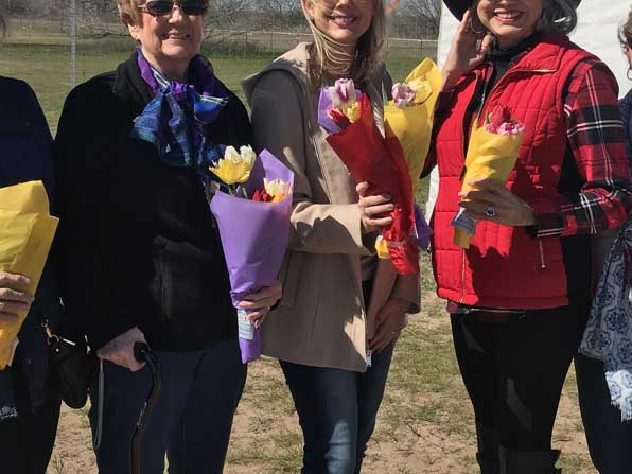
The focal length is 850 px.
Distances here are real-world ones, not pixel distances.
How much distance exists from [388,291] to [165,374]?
756mm

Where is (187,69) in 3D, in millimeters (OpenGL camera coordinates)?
(-371, 482, -2431)

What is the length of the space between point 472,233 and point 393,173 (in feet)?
0.97

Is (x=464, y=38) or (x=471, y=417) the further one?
(x=471, y=417)

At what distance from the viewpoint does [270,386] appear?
478cm

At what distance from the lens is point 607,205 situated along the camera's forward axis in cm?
243

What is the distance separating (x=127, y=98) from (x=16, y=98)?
0.29 meters

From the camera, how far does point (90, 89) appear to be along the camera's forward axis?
228cm

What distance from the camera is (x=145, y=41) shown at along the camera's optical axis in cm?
232

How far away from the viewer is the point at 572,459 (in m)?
4.05

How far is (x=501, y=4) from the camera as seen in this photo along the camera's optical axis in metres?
2.60

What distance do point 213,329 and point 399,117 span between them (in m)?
0.78

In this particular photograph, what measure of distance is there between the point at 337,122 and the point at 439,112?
2.05ft

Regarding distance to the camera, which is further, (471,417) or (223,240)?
(471,417)

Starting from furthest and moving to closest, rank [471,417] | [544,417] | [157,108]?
[471,417]
[544,417]
[157,108]

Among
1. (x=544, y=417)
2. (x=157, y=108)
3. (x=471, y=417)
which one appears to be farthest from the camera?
(x=471, y=417)

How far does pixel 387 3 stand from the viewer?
265cm

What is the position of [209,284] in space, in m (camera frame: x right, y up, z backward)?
(-0.29, -0.13, -2.35)

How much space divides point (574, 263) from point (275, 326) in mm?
935

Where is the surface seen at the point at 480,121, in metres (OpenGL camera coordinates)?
(0.49, 0.35, -2.55)

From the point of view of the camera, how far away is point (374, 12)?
261 centimetres

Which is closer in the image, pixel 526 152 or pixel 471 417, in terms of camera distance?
pixel 526 152

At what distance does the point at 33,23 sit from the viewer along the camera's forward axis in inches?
413
